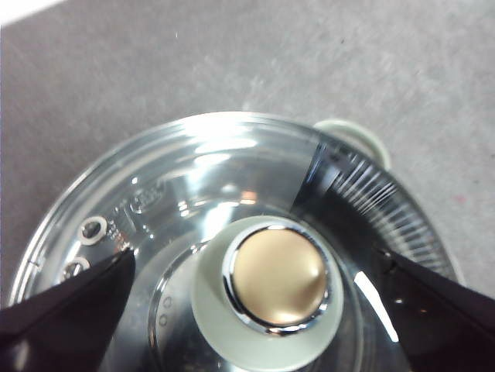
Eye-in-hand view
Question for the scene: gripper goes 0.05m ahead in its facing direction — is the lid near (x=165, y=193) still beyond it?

yes

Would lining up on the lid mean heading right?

no

